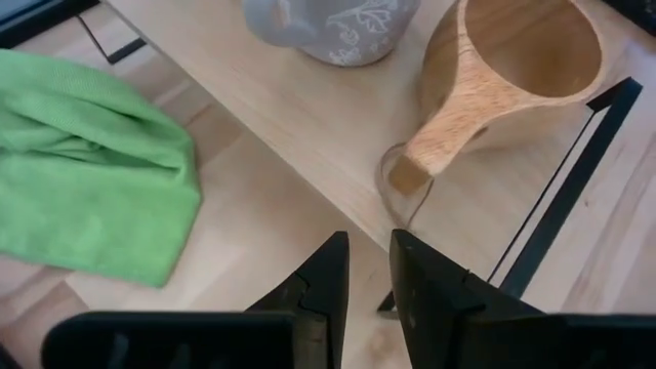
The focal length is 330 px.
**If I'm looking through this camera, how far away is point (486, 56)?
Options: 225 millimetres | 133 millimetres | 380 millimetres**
225 millimetres

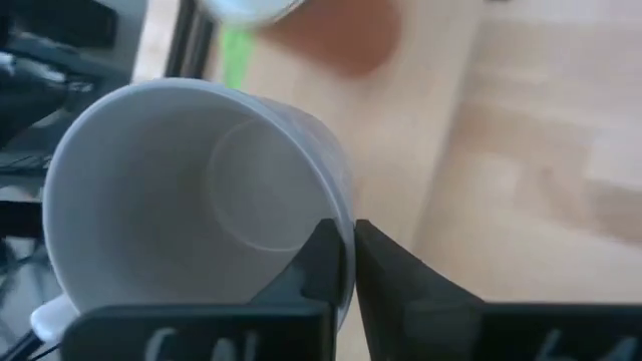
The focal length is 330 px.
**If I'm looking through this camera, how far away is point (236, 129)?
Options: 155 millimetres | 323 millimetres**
155 millimetres

